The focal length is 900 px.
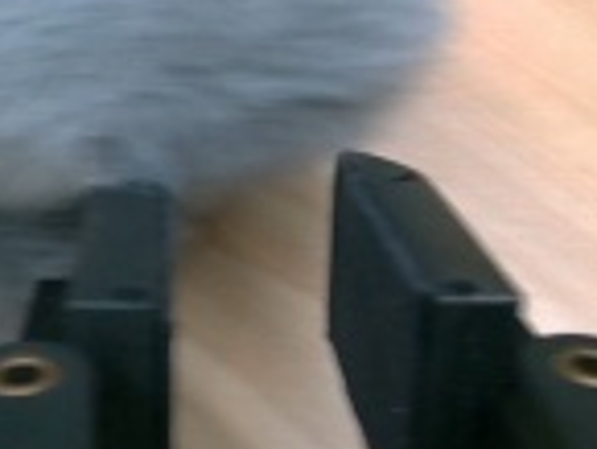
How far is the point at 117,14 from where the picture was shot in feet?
0.36

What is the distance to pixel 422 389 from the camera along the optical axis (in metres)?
0.08

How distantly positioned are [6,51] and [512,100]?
10.0 centimetres

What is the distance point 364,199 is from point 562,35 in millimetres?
103

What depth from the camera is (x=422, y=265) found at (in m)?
0.08

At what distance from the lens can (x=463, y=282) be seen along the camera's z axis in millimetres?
77

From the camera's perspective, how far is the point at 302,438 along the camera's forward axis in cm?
14.0

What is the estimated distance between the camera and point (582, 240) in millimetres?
160

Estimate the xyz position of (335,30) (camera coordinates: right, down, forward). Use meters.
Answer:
(0.004, -0.024, 0.110)

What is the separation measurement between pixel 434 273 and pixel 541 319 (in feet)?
0.27

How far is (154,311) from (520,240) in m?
0.10

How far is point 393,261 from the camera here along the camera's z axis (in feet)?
0.27

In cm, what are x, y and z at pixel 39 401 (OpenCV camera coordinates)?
(-1.9, 1.3, 6.3)

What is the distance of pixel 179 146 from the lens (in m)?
0.10

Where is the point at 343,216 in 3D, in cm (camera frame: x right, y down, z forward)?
(0.5, -0.1, 9.9)

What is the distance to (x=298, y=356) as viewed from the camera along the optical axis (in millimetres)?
146

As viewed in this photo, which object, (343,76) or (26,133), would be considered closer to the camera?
(26,133)
